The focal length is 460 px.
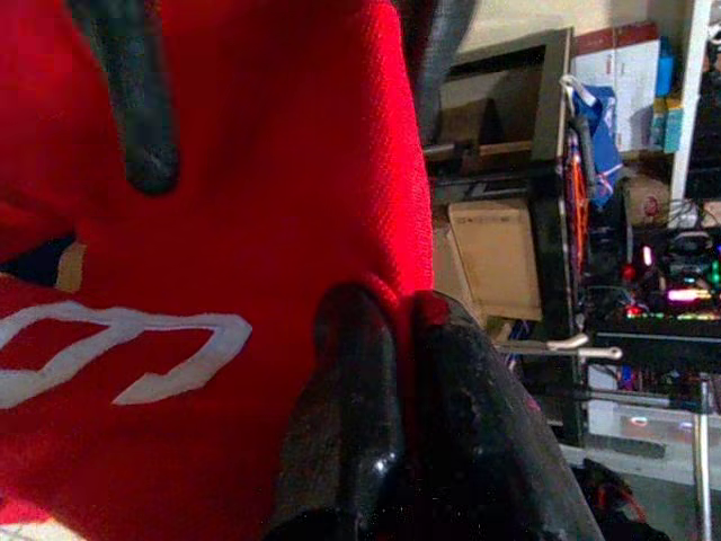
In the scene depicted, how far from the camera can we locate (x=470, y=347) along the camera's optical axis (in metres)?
0.07

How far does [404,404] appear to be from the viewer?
6.9 centimetres

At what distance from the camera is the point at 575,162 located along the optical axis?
101.3 centimetres

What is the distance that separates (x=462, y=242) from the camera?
3.925ft

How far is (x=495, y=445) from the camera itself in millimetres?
57

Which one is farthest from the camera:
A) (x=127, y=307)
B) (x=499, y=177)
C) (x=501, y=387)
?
(x=499, y=177)

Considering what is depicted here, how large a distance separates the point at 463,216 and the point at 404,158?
3.543 ft

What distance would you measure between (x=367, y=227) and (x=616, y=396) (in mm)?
965

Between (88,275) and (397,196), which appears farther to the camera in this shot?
(88,275)

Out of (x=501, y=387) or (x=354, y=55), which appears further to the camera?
(x=354, y=55)

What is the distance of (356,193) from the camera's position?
94mm

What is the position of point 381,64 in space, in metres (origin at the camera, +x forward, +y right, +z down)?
(0.095, 0.004, -0.042)

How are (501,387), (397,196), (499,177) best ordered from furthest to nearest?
(499,177) → (397,196) → (501,387)

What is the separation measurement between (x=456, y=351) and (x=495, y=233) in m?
1.13

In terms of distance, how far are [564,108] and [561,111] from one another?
0.058 feet

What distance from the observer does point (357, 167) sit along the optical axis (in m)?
0.10

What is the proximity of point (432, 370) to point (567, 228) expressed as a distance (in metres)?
1.10

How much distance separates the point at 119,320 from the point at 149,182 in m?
0.06

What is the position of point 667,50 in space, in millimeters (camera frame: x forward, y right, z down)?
(1249, 847, -596)

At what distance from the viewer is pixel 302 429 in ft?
0.20

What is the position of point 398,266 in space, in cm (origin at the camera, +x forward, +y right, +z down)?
(8.7, 0.7, 0.0)

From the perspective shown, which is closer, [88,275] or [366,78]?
[366,78]

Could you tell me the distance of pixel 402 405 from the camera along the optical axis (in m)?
0.06
